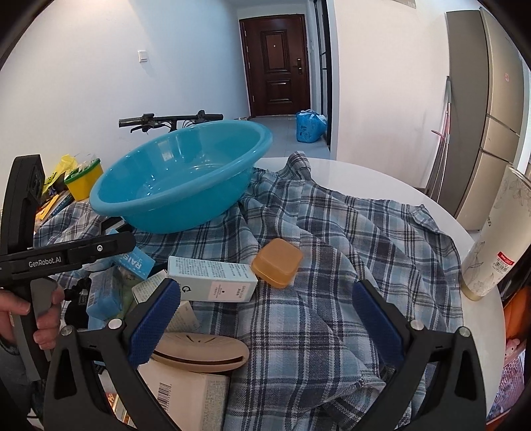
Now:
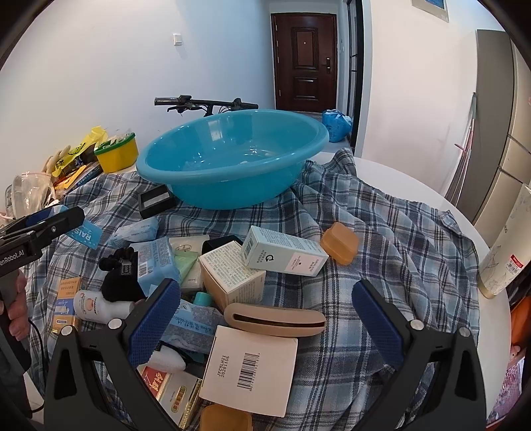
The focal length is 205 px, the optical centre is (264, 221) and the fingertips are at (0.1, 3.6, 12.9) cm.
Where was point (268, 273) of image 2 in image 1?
[195, 301]
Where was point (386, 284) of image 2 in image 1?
[336, 304]
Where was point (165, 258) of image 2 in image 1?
[107, 290]
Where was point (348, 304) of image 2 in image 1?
[281, 333]
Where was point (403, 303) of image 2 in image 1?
[357, 326]
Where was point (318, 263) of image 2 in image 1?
[246, 289]
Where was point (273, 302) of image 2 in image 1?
[209, 329]
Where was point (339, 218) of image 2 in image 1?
[282, 233]
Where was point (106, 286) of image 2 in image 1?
[68, 316]
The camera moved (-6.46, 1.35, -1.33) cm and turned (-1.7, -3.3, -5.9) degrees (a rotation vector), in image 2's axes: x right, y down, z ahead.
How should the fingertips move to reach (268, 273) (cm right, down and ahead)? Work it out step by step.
In image 1: (195, 301)
Lens distortion: too large to triangulate
Depth by eye ≈ 22.4 cm
Right of the camera = (x − centre x) × depth / focal length = (268 − 264) × 22.4 / 205 = 0.4 cm
Down from the camera = (y − centre y) × depth / focal length = (273 − 221) × 22.4 / 205 = 5.7 cm
From the fingertips = (right, down, depth) − fingertips = (0.4, 5.7, 22.4) − (0.1, 3.6, 12.9) = (0.3, 2.1, 9.5) cm
Between the fingers? no
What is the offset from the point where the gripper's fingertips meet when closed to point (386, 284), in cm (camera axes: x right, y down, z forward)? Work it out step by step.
In image 1: (336, 304)
Lens distortion: too large to triangulate
Depth by eye ≈ 19.4 cm
Right of the camera ≈ 13.8 cm
Down from the camera ≈ 7.2 cm
From the fingertips = (right, down, depth) − fingertips = (13.8, 7.2, 19.4) − (0.1, 3.6, 12.9) = (13.7, 3.6, 6.5) cm
Between the fingers? no
